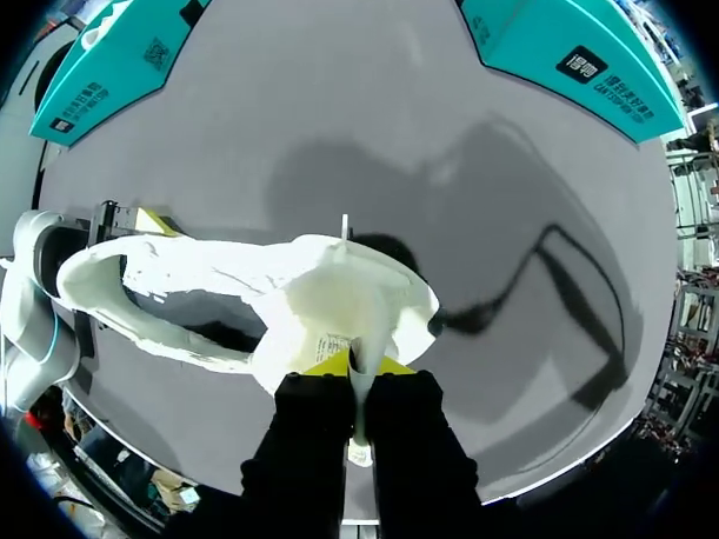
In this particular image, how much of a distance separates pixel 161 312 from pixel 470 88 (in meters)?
0.390

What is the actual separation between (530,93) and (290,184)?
11.28 inches

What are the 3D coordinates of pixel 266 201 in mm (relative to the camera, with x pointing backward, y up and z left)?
(-197, 57, 79)

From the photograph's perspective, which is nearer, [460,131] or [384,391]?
[384,391]

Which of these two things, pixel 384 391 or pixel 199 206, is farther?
pixel 199 206

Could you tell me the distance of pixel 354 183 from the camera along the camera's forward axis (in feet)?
0.638

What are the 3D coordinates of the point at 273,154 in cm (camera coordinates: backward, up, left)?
(-19.3, 10.0, 7.5)

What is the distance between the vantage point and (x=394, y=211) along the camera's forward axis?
196 mm

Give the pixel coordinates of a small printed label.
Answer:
(332, 346)

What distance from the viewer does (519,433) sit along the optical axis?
8.37 inches

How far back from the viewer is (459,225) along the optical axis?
196mm

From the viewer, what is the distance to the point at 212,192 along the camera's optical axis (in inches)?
7.73

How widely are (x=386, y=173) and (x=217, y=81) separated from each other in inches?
8.85

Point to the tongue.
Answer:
(341, 306)

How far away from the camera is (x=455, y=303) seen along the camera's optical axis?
200 mm

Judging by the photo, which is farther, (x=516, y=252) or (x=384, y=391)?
(x=516, y=252)

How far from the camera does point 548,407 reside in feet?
0.688

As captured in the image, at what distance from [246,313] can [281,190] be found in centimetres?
11.2

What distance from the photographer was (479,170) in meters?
0.191
